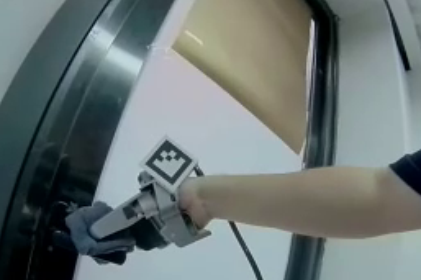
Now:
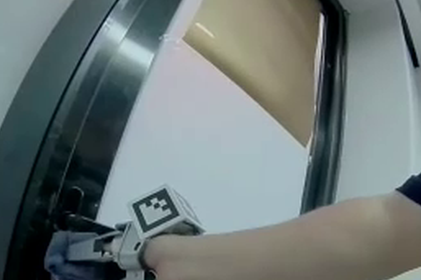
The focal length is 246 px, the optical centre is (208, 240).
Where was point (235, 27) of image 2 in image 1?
[224, 33]
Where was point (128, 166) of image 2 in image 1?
[117, 175]
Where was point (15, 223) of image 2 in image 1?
[0, 239]
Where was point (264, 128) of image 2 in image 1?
[256, 135]
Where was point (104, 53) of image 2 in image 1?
[90, 62]
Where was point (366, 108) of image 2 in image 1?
[358, 113]
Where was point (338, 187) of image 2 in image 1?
hidden
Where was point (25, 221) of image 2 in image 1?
[10, 237]
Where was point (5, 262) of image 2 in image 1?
out of view
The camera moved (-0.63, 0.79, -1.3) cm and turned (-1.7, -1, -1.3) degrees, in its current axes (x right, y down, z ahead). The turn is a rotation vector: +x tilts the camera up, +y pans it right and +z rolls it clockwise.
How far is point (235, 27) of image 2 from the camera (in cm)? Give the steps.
Same point in image 1: (224, 33)
Lens distortion: too large to triangulate
Depth ~ 56.9 cm
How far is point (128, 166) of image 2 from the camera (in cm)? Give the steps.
Same point in image 1: (117, 175)
Lens distortion: too large to triangulate
Depth ~ 46.0 cm
